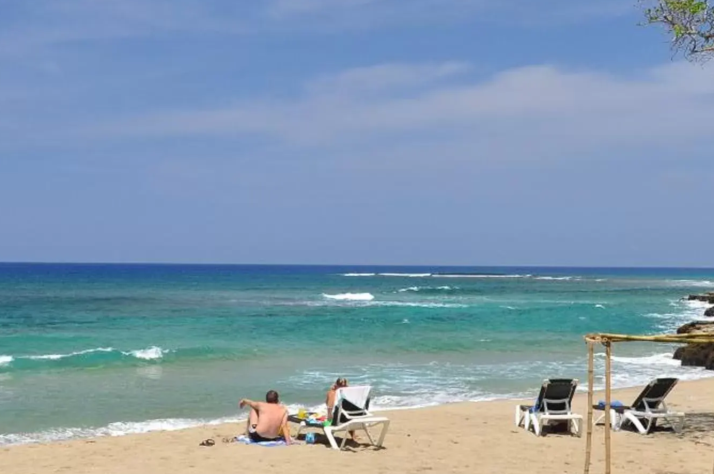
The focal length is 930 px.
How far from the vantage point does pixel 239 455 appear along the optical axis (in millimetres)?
12439

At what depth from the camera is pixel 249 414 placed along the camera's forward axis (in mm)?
14400

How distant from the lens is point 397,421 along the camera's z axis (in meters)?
15.5

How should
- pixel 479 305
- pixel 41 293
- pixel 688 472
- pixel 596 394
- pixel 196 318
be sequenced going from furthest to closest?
pixel 41 293, pixel 479 305, pixel 196 318, pixel 596 394, pixel 688 472

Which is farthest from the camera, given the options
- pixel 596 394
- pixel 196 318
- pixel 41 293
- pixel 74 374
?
pixel 41 293

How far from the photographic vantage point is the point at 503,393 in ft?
69.3

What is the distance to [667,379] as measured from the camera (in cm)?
1455

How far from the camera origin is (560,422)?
48.2 feet

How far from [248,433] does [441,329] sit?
85.8 ft

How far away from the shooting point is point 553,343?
3346 cm

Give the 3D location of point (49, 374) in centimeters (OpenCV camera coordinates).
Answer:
(-808, 363, 2383)

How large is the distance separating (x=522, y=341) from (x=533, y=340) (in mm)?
665

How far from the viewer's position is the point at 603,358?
30.3 meters

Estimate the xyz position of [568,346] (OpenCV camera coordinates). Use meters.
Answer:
(7.29, 3.81, 32.60)

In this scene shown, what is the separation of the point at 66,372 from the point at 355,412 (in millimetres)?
13367

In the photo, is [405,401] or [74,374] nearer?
[405,401]

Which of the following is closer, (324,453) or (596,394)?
(324,453)

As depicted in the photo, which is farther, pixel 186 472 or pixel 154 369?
pixel 154 369

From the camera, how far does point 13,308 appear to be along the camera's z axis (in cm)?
5248

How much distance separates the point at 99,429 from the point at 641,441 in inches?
359

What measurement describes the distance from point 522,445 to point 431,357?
16.1 meters

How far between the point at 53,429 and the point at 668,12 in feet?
40.5

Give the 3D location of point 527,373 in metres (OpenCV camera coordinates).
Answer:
(4.50, 3.64, 24.97)
